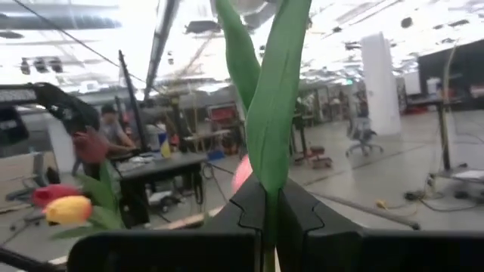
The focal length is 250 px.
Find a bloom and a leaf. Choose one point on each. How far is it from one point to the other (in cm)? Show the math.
Bloom: pixel (69, 210), depth ≈ 25.9 cm
Leaf: pixel (244, 84), depth ≈ 10.2 cm
Difference in the image plane ≈ 21.1 cm
Depth difference = 25.9 − 10.2 = 15.7 cm
Straight-line distance = √(difference in the image plane² + depth difference²) = √(21.1² + 15.7²) = 26.3 cm
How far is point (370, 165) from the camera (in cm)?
380.6
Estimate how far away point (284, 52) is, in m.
0.089
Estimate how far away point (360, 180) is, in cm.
333.3
